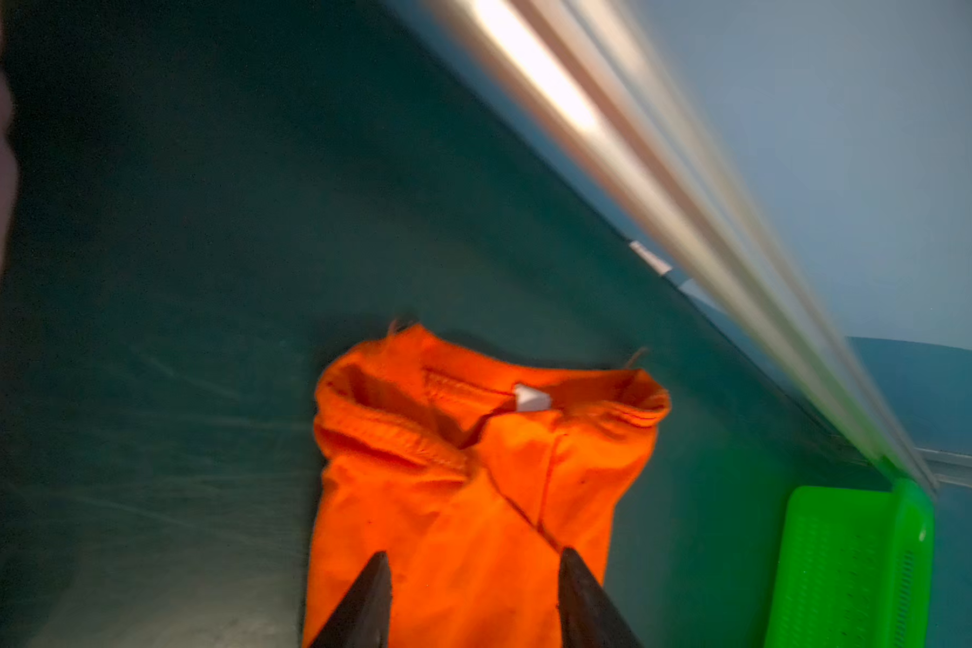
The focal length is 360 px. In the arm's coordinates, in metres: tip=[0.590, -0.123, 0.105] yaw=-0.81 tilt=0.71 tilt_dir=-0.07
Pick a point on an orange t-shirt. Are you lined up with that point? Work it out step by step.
Orange t-shirt: pixel (465, 484)
Spot straight below the gripper: (380, 454)
Offset right in the picture: about 0.039 m
Offset up in the picture: about -0.020 m
Picture right, in the arm's axes = (cos(yaw), sin(yaw)) = (cos(-0.81), sin(-0.81)) = (0.689, -0.724)
Picture up, in the arm's axes = (-sin(yaw), cos(yaw)) = (0.724, 0.689)
Move = offset right * picture right + offset up * picture up = 0.039 * (0.689, -0.724) + (-0.020) * (0.724, 0.689) = (0.012, -0.042) m
Target = tip + move = (0.590, -0.123) + (0.012, -0.042) = (0.602, -0.165) m
Length of the move = sqrt(0.012^2 + (-0.042)^2) = 0.044 m
Lined up (within 0.02 m)? 0.044 >= 0.02, so no
